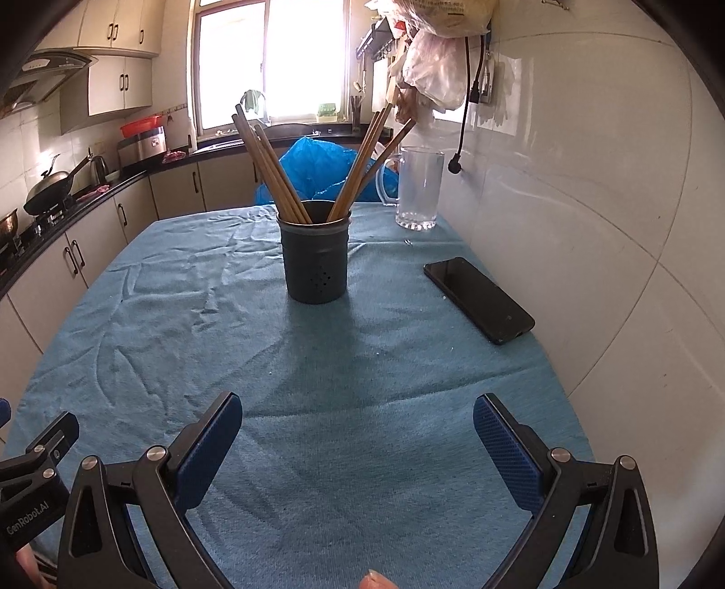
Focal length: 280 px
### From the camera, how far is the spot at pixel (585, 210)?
28.5 centimetres.

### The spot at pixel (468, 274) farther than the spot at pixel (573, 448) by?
19.3 centimetres.

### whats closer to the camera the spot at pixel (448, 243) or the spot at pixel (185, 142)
The spot at pixel (448, 243).

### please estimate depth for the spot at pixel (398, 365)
26.0 centimetres.

